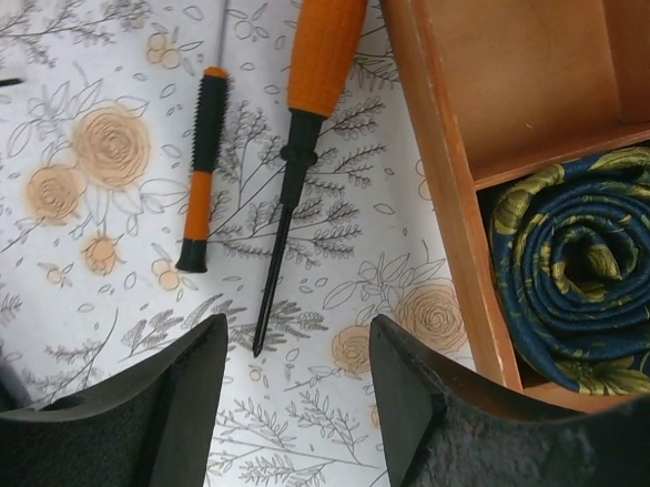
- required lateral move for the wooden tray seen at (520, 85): Right.
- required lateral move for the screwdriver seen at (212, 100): Left.
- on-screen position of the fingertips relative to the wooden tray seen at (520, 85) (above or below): Below.
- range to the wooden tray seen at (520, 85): 19 cm.
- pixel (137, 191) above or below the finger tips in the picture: Above.
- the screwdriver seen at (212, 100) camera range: 20 cm.
